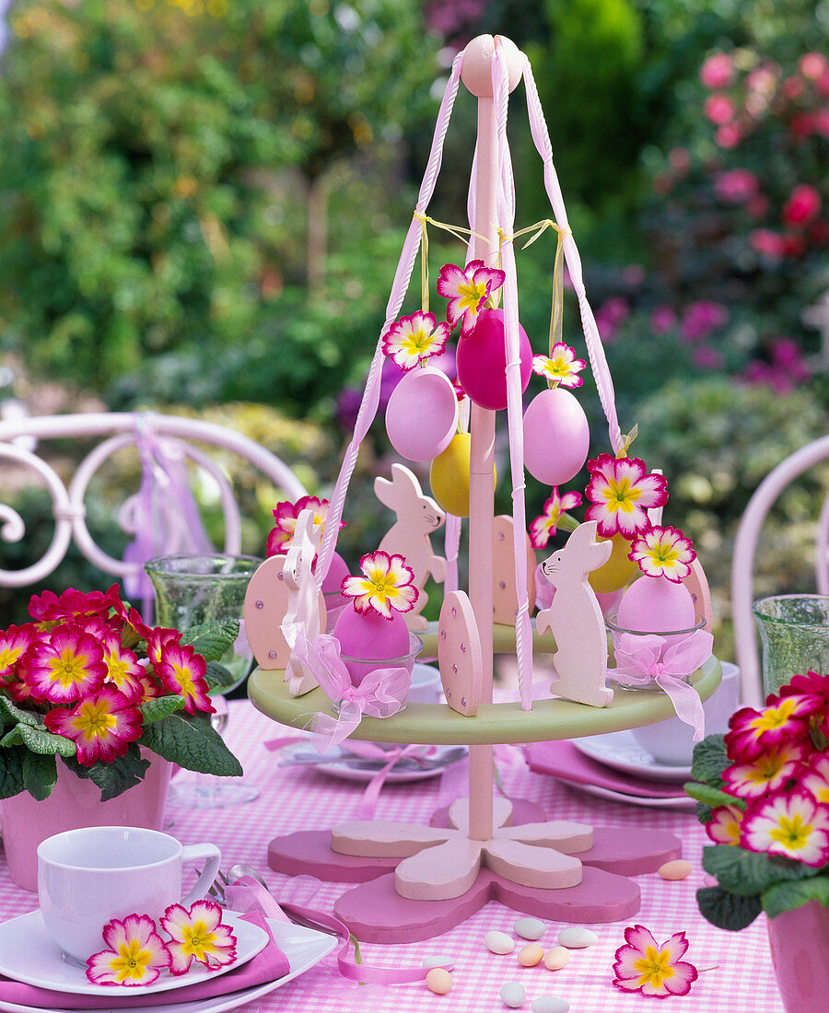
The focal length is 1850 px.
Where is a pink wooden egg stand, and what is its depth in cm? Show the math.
Location: (465, 661)
Edges: (465, 917), (496, 41)
Size in the image = sqrt((496 - 465)^2 + (917 - 41)^2) = 877 px
True size: about 56.6 cm
Distance from the camera = focal length * true size / size in the image = 1850 * 56.6 / 877 = 119.4 cm
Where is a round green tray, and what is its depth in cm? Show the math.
Location: (483, 721)
Edges: (255, 705), (706, 697)
Size in the image = sqrt((706 - 255)^2 + (705 - 697)^2) = 451 px
True size: about 27.7 cm
Distance from the camera = focal length * true size / size in the image = 1850 * 27.7 / 451 = 113.6 cm
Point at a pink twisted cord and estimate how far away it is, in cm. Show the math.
Location: (513, 387)
Edges: (497, 48), (528, 706)
Size in the image = sqrt((528 - 497)^2 + (706 - 48)^2) = 659 px
True size: about 40.9 cm
Distance from the camera = focal length * true size / size in the image = 1850 * 40.9 / 659 = 114.8 cm
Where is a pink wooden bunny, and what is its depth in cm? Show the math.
Location: (302, 599)
Edges: (298, 694), (304, 509)
Size in the image = sqrt((304 - 298)^2 + (694 - 509)^2) = 185 px
True size: about 11.9 cm
Distance from the camera = focal length * true size / size in the image = 1850 * 11.9 / 185 = 119.0 cm
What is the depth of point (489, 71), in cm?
117.7
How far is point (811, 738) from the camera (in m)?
1.002
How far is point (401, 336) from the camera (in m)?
1.171
